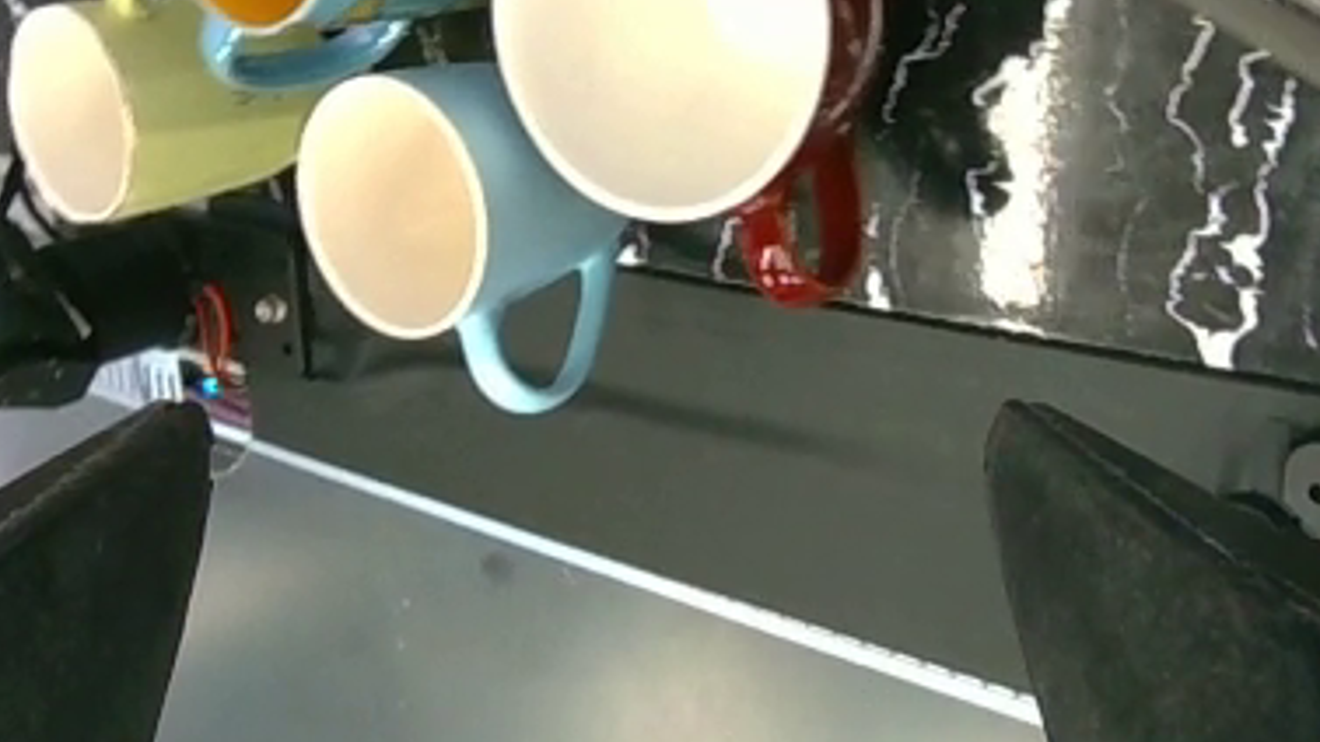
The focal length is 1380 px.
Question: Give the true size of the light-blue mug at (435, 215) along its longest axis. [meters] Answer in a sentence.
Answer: Tip to tip, the light-blue mug at (435, 215) measures about 0.12 metres.

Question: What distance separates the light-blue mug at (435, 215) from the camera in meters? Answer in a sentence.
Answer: The camera depth at the light-blue mug at (435, 215) is 0.45 metres.

